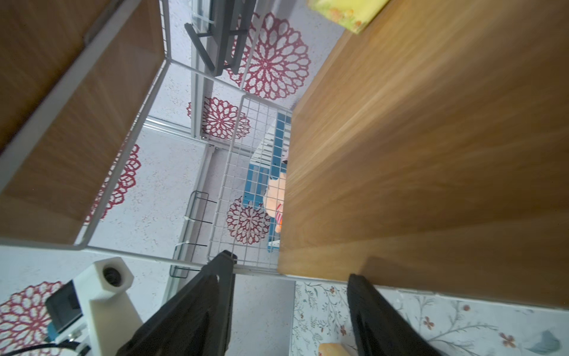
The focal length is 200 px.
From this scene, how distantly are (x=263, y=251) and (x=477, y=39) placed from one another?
0.751 m

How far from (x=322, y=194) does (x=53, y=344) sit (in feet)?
0.807

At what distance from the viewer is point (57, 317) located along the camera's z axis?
16.1cm

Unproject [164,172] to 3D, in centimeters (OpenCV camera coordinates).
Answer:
(-40.4, -0.8, 68.6)

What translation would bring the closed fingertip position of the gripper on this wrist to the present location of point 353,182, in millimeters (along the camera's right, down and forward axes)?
(42, -46, 26)

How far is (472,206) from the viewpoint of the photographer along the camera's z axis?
0.201ft

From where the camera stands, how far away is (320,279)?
132 millimetres

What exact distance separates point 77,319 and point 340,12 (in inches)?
11.46

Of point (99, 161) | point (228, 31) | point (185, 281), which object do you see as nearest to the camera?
point (99, 161)

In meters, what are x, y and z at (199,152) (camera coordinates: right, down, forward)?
(-0.312, -0.078, 0.750)

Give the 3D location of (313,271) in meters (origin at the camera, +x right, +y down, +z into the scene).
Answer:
(0.022, 0.063, 0.139)

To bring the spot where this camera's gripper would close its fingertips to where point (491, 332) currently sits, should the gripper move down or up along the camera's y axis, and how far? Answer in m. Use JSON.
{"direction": "down", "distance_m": 0.117}

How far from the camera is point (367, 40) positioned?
0.138 m

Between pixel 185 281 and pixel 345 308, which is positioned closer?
pixel 345 308

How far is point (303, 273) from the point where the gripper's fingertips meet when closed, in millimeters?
62

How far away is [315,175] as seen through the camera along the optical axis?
0.553 ft

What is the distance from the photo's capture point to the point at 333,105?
0.547 ft

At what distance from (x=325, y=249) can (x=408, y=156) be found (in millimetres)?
75

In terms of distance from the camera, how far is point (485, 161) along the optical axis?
0.198ft

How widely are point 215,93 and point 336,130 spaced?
51.2cm

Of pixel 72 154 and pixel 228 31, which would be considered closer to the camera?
pixel 72 154

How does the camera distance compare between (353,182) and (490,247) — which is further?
(353,182)

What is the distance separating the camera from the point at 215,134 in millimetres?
749

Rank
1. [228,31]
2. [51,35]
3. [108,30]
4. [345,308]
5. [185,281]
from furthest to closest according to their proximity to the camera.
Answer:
[185,281], [345,308], [228,31], [108,30], [51,35]

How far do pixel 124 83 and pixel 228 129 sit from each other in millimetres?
567

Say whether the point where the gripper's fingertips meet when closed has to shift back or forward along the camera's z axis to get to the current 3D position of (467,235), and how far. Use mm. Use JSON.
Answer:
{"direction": "back", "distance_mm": 34}

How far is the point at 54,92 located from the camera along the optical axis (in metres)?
0.095
